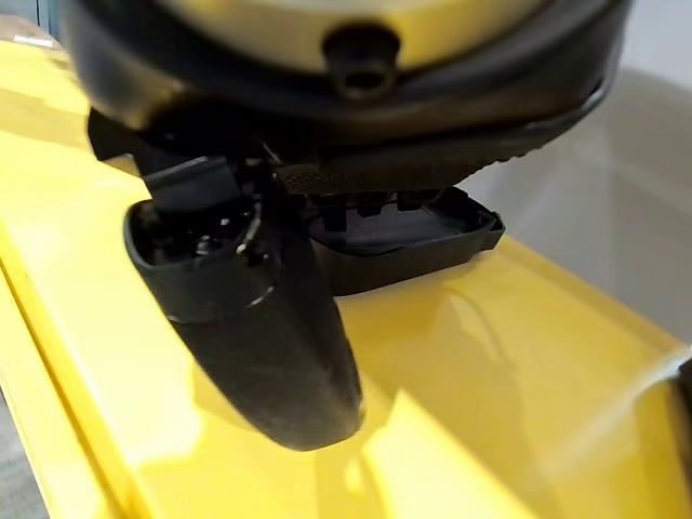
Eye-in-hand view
Work out how far point (204, 465) is from the camera's viewpoint. A rough figure will do.

5 inches

Work out how far point (265, 368) is from the camera's viewpoint. A rough figure will do.

2 inches

Work out how far point (231, 267) is from the camera's viewpoint. A rough figure will do.

2 inches

